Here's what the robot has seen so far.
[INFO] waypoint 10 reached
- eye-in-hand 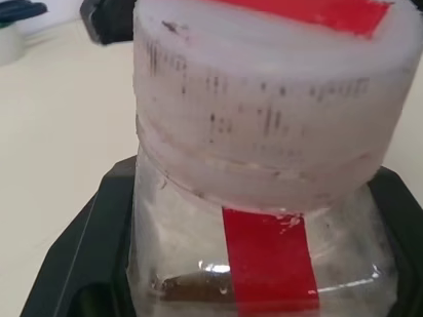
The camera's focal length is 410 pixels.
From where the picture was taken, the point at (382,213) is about 0.069 m away.
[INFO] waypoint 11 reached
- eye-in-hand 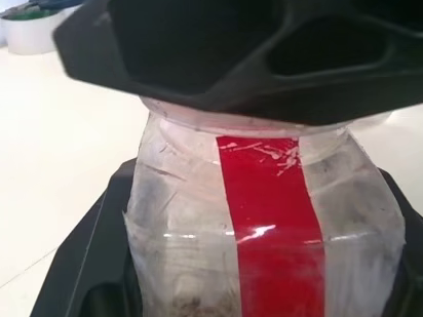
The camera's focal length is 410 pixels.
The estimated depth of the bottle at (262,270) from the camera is 0.060 m.
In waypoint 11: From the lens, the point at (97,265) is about 0.061 m away.
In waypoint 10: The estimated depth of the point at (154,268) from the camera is 0.061 m.
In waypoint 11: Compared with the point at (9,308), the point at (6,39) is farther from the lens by 0.316 m.
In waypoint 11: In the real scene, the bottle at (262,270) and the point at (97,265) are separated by 0.024 m, point to point.
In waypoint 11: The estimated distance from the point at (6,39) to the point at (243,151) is 0.571 m.
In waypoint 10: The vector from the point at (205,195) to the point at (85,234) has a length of 0.021 m.
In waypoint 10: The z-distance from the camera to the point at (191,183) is 0.062 m.
